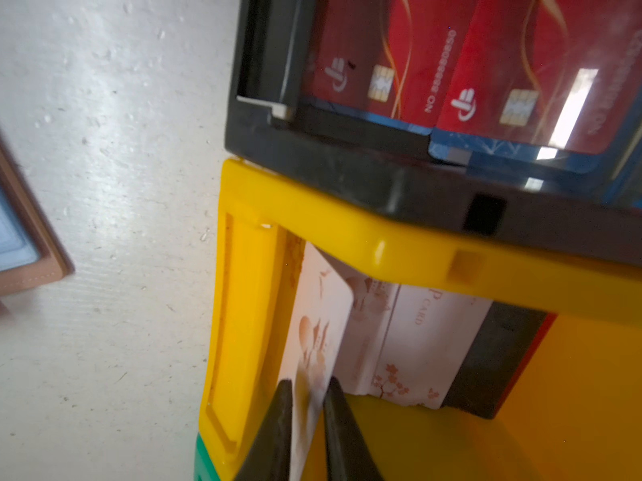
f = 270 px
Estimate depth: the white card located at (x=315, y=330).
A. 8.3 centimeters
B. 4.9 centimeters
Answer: A
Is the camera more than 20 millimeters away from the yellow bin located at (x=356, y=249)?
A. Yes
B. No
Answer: A
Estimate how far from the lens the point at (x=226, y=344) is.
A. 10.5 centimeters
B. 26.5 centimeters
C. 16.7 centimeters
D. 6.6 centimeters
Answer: A
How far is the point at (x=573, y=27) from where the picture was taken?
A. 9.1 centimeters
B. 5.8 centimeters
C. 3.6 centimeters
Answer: A
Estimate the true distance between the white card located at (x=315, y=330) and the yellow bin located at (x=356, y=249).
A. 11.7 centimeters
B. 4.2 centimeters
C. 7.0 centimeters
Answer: B
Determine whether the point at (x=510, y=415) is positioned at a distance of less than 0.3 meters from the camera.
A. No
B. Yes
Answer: B
